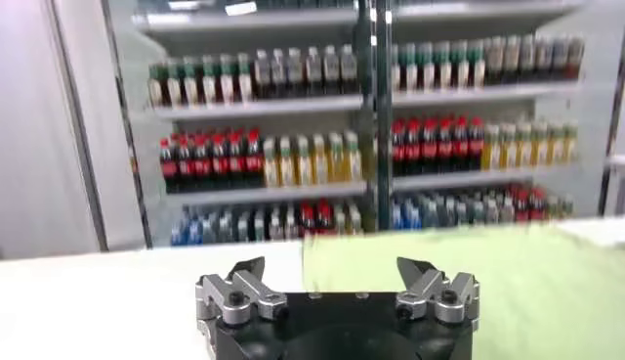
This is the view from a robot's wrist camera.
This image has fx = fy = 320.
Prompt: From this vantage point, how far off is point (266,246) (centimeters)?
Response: 52 cm

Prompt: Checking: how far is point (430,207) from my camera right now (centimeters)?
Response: 113 cm

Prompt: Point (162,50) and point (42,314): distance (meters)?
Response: 1.15 m

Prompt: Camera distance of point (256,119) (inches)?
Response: 52 in

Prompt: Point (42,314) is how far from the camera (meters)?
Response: 0.41 m

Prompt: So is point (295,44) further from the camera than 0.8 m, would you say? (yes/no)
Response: Yes

